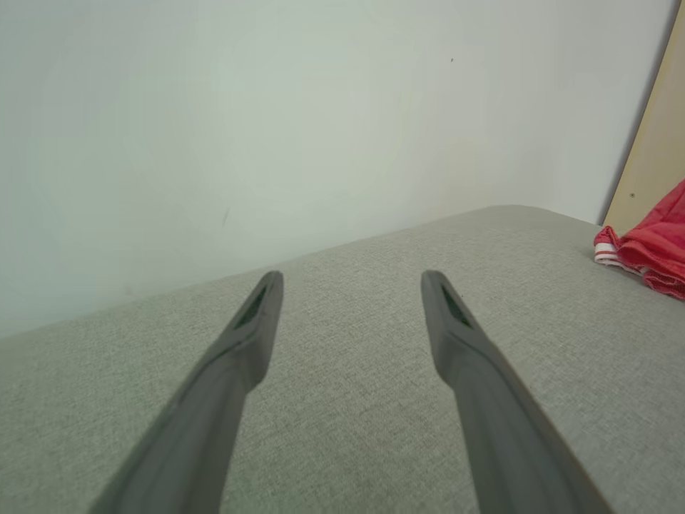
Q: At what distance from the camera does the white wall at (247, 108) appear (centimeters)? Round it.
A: 39 centimeters
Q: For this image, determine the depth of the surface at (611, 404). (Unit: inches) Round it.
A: 7 inches
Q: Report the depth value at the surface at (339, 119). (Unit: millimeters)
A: 461 millimeters
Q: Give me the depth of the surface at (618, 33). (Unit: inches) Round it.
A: 29 inches
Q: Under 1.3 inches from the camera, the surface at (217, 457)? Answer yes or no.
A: No
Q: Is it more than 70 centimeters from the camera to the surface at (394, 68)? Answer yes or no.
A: No
